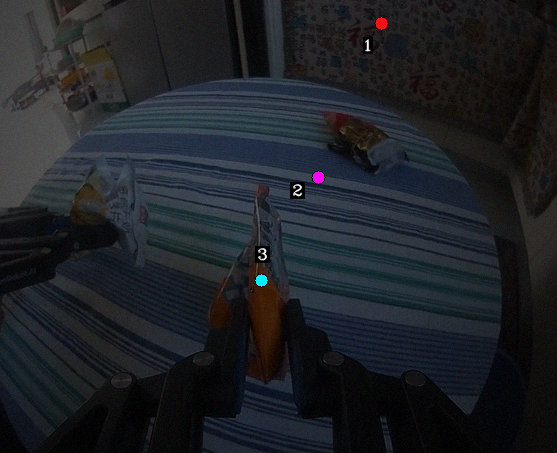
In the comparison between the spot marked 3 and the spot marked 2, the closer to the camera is the spot marked 3.
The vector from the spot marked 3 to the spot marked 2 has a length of 7.0 inches.
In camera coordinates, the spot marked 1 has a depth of 25.9 inches.
